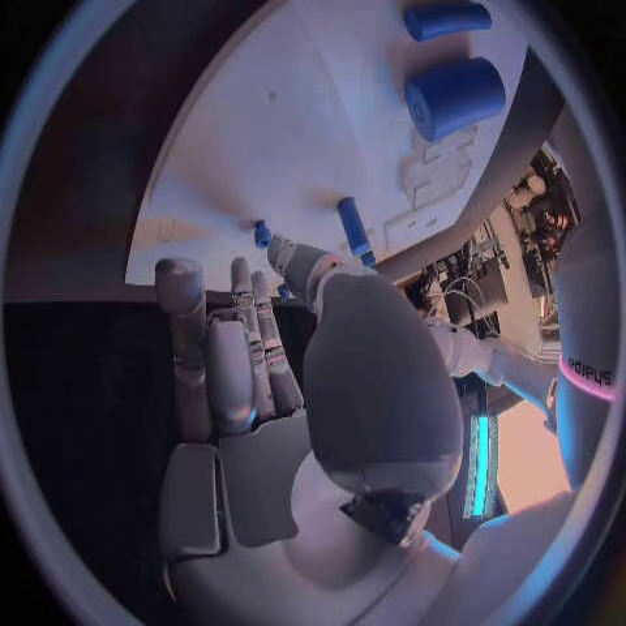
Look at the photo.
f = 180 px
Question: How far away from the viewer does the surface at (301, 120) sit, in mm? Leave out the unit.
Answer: 77

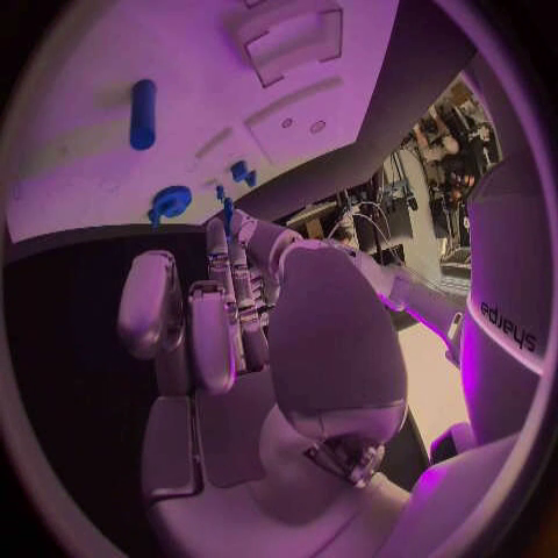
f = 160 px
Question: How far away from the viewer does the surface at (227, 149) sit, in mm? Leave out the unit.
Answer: 165

